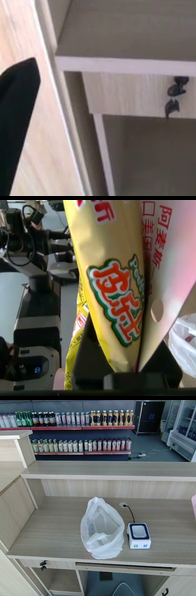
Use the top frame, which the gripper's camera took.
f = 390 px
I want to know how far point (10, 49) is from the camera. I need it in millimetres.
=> 509 mm
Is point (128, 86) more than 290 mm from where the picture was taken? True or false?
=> true
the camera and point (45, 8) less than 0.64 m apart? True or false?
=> true
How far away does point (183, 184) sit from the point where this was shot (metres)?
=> 0.944 m
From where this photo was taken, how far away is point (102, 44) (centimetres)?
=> 51.5 cm
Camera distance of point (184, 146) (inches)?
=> 39.4 in
